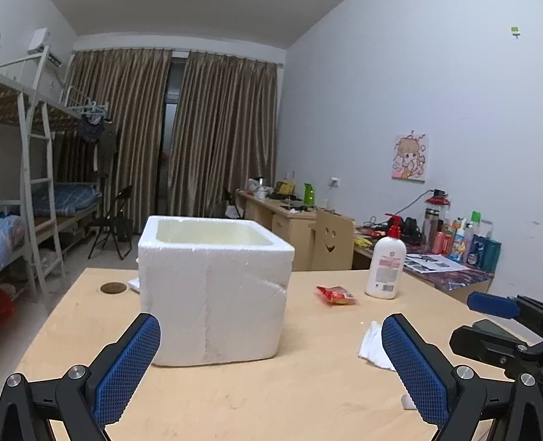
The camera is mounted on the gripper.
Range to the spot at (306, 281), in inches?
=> Approximately 24.7 inches.
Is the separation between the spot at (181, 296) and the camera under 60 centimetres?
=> Yes.
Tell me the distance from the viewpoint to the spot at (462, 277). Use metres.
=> Approximately 0.782 metres.
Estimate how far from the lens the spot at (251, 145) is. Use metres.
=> Approximately 3.710 metres.
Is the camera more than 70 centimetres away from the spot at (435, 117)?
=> Yes.
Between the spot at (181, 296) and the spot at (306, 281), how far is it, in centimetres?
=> Approximately 41.3 centimetres.
